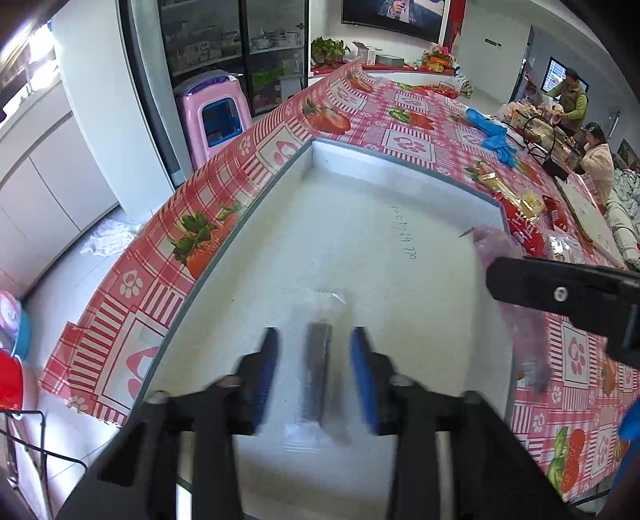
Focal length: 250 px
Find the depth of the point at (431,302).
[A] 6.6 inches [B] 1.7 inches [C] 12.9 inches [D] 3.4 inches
[A]

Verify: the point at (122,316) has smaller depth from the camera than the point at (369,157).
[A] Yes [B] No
[A]

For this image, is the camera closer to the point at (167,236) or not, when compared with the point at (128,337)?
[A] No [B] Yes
[A]

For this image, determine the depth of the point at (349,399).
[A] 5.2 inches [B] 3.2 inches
[A]

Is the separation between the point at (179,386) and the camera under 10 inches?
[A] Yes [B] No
[A]

